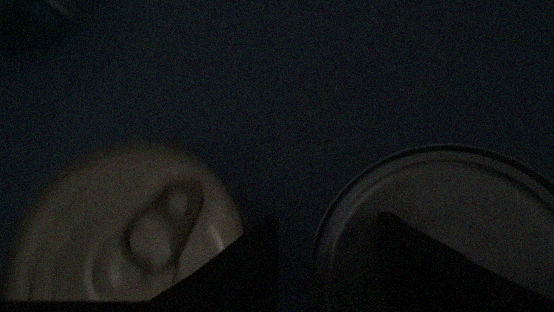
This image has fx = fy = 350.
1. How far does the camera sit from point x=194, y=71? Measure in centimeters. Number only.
15.9
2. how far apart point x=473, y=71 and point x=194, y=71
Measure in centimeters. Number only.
11.8
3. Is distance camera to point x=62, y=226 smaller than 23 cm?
Yes
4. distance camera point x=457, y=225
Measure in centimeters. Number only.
11.4
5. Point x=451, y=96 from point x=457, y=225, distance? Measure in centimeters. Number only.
5.2
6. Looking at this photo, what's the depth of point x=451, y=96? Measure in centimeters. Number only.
13.4
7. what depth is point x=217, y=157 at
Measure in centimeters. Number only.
14.8
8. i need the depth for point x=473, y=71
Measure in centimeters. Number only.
13.4
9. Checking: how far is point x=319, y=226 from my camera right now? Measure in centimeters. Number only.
12.9
